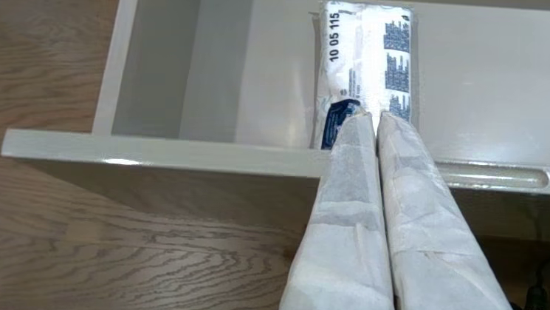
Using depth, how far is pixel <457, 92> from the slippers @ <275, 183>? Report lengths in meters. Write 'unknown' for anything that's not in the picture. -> unknown
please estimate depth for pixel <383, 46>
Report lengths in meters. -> 0.506 meters
